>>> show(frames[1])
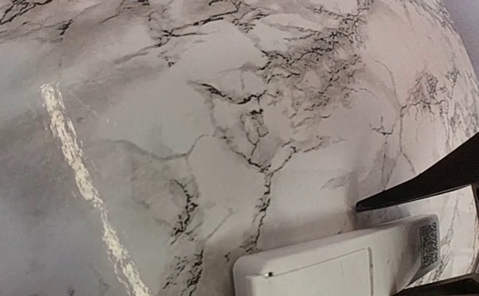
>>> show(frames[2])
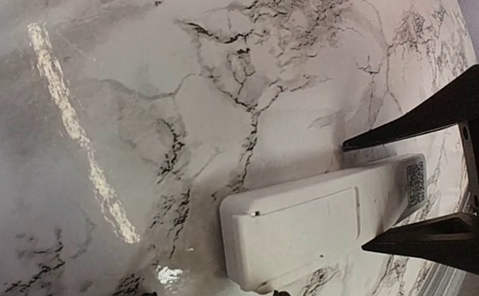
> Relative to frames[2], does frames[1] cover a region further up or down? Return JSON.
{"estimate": "up"}
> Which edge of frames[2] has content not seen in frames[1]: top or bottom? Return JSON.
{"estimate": "bottom"}
